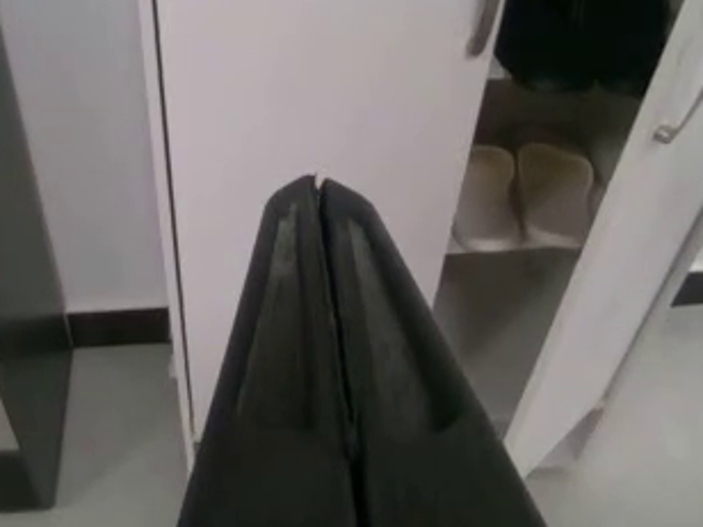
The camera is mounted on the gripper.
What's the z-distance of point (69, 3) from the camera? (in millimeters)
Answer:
The camera is 693 millimeters from point (69, 3).
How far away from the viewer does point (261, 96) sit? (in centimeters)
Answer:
Depth: 51.7 centimeters.
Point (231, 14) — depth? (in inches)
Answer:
It's roughly 18.6 inches from the lens.
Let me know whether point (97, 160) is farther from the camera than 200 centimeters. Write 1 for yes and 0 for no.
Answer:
0
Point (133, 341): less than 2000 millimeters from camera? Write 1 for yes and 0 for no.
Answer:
1
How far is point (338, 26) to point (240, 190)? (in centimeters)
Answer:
roughly 14.9 centimeters
